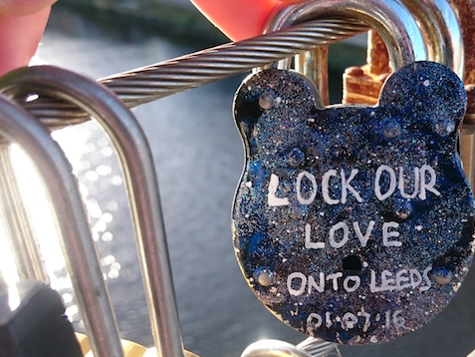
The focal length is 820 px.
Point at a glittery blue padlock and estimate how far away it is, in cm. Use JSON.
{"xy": [355, 201], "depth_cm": 18.8}
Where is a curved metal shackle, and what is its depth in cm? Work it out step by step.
Pixel: (360, 9)
Edges: (279, 7), (420, 33)
Apparent size = sqrt((420 - 279)^2 + (33 - 7)^2) = 143 px
True size: about 3.4 cm
Distance = focal length * true size / apparent size = 820 * 3.4 / 143 = 19.5 cm
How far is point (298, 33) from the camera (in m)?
0.167
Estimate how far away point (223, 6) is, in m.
0.226
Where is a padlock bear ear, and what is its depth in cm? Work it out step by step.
Pixel: (424, 92)
Edges: (381, 89), (465, 95)
Apparent size = sqrt((465 - 381)^2 + (95 - 89)^2) = 84 px
True size: about 1.9 cm
Distance = focal length * true size / apparent size = 820 * 1.9 / 84 = 18.5 cm
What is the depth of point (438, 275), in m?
0.195
